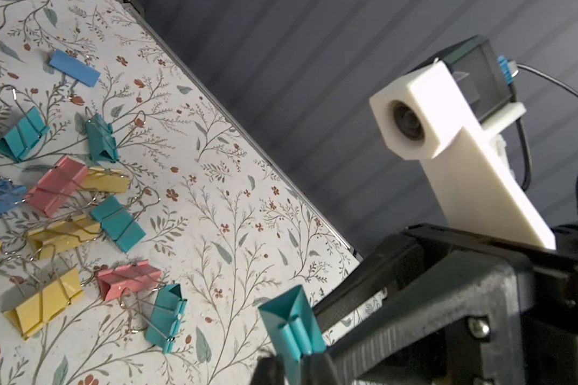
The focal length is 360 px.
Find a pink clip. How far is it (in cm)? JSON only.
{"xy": [132, 278], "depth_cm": 33.6}
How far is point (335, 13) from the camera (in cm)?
59.0
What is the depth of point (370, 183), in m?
0.69
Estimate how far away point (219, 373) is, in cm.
35.7
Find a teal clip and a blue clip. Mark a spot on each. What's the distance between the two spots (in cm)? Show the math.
Teal clip: at (118, 222), depth ≈ 35.7 cm
Blue clip: at (286, 314), depth ≈ 13.2 cm
Offset across the image ≈ 16.7 cm
Depth offset = 35.7 − 13.2 = 22.5 cm
Distance = √(offset across the image² + depth offset²) = √(16.7² + 22.5²) = 28.0 cm
